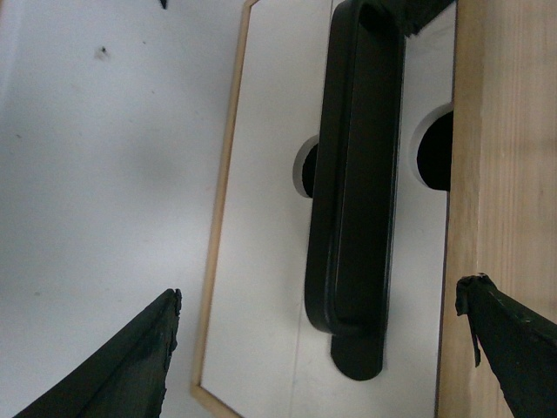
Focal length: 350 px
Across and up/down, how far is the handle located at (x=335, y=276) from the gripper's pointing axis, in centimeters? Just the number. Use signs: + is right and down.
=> [1.6, 2.6]
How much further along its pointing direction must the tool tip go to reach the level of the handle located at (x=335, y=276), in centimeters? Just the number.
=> 3.7
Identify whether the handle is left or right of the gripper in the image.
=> right
